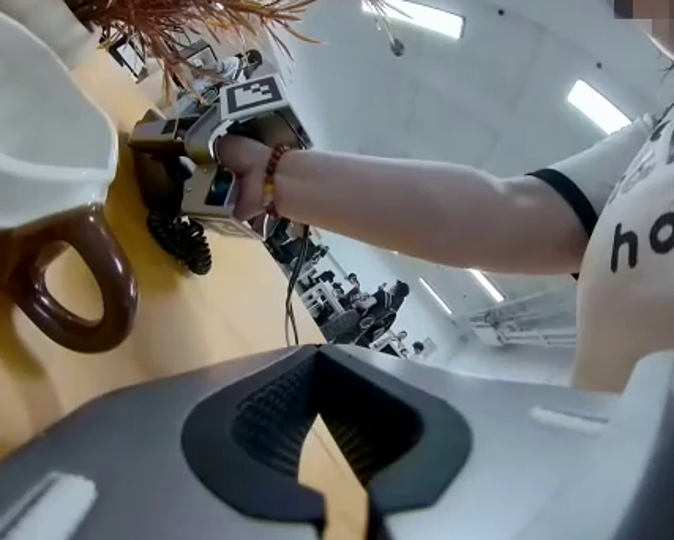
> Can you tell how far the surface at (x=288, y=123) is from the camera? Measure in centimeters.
19 cm
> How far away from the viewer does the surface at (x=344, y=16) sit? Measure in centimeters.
250 cm
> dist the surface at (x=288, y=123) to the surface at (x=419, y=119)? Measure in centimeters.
442 cm
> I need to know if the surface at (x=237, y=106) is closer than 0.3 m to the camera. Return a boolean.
true
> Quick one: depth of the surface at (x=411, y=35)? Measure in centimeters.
229 cm
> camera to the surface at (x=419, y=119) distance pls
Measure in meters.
3.53 m
